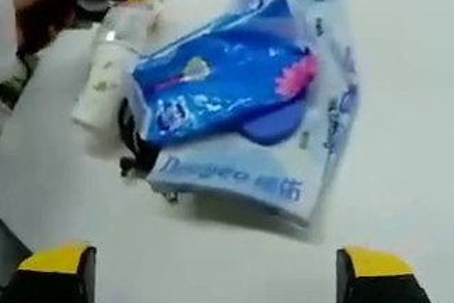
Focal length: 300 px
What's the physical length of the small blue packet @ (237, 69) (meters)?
Roughly 0.132 m
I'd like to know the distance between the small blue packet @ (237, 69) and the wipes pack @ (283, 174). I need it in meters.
Roughly 0.084 m
